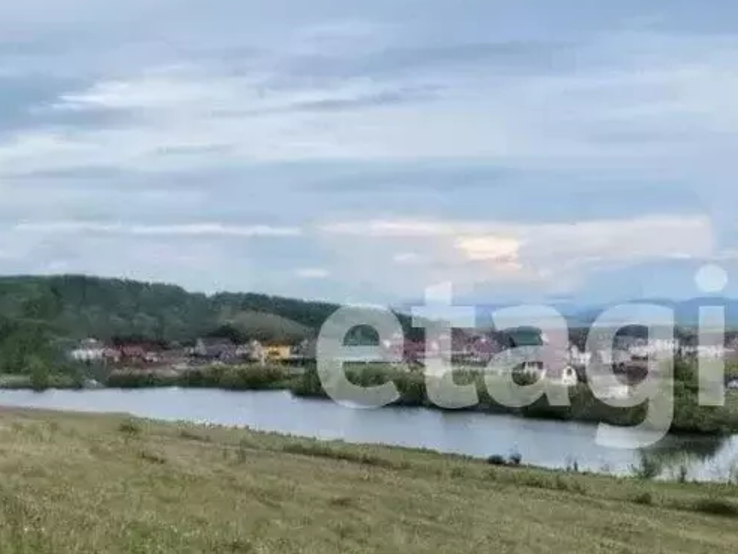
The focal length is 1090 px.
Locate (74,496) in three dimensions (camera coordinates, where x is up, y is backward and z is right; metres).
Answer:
(-2.75, -14.09, -3.63)

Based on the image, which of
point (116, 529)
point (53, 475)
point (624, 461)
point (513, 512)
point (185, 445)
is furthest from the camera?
point (624, 461)

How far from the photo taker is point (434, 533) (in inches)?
682

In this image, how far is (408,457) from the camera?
4113cm

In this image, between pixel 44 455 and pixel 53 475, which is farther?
pixel 44 455

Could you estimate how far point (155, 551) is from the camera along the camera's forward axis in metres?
10.2

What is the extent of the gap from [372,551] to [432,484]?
1684 centimetres

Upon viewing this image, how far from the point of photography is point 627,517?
2655 centimetres

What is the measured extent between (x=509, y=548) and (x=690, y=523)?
1307 cm

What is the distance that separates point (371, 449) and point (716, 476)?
1884cm

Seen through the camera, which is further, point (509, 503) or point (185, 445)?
point (185, 445)

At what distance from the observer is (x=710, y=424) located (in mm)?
71418

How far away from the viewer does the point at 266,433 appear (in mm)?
49508

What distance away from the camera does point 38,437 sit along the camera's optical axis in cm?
2632

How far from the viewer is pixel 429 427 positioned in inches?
2751

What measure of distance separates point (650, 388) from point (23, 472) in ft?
217

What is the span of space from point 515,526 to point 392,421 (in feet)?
183

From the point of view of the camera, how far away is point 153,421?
48.6 meters

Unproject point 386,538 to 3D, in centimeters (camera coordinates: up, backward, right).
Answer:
(-366, -1518, 24)

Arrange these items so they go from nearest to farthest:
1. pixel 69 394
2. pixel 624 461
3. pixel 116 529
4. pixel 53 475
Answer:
pixel 116 529, pixel 53 475, pixel 624 461, pixel 69 394

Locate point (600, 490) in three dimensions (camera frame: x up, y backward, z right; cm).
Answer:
(-710, -3538, 768)

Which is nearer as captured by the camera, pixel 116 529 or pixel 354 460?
pixel 116 529

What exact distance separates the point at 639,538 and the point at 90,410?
35.9 meters
